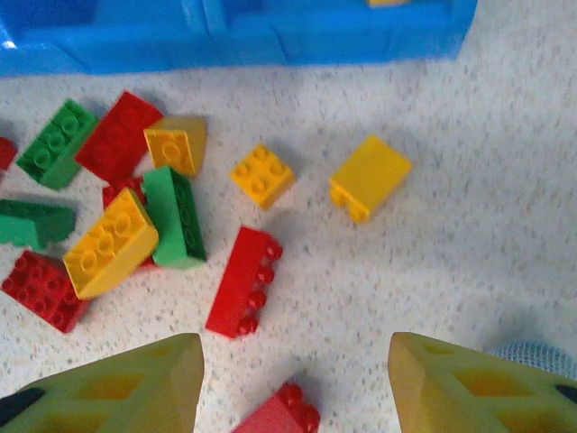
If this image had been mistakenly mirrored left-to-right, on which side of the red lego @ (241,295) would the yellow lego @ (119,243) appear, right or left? right
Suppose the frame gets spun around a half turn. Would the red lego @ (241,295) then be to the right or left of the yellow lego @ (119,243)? left
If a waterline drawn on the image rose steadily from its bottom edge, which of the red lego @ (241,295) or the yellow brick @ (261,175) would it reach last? the yellow brick
